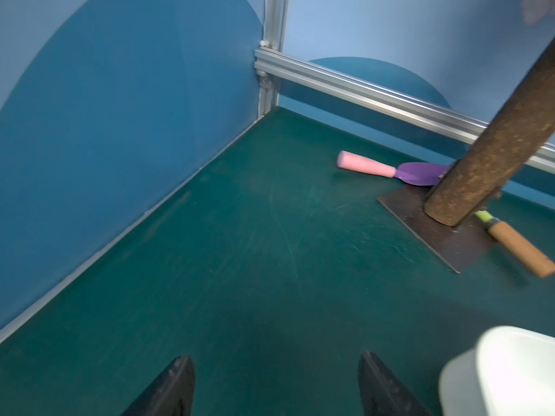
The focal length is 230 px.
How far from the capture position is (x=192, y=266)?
0.249 metres

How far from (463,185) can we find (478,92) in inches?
8.29

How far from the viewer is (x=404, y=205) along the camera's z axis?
343mm

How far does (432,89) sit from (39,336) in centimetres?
60.2

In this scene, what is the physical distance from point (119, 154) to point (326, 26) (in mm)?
400

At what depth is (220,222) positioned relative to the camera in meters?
0.291

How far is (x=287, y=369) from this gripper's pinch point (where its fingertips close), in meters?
0.129

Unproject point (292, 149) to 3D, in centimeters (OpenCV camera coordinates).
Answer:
(2.6, -9.3, 40.6)

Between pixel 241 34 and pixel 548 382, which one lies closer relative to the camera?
pixel 548 382

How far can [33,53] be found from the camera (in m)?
0.176

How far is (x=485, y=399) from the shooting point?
140 mm

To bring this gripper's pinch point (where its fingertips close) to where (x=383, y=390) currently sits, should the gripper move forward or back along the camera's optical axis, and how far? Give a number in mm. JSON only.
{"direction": "back", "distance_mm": 25}

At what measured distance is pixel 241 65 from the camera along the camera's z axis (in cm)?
42.6

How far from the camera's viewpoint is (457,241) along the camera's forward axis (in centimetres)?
31.2

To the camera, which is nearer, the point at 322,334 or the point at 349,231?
the point at 322,334

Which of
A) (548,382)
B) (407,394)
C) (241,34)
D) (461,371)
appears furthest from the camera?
(241,34)

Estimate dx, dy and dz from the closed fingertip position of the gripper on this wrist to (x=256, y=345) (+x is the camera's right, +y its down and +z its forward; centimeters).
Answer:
(-1.9, 6.2, 11.3)

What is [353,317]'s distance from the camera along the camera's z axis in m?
0.232

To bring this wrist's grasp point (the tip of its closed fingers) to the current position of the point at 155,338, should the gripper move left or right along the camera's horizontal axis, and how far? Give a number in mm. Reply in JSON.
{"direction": "left", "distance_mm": 108}

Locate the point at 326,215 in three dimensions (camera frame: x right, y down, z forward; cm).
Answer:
(6.6, 1.0, 31.6)

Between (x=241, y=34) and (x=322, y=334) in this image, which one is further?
(x=241, y=34)

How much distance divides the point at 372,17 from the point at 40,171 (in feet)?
1.601

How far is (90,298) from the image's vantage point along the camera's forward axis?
0.717ft

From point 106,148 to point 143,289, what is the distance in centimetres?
14.5

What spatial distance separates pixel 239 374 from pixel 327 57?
19.63 inches

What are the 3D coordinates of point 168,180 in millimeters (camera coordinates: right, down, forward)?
(-161, -37, 345)

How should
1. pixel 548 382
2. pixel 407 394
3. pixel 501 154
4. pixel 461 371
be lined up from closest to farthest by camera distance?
pixel 407 394 → pixel 461 371 → pixel 548 382 → pixel 501 154
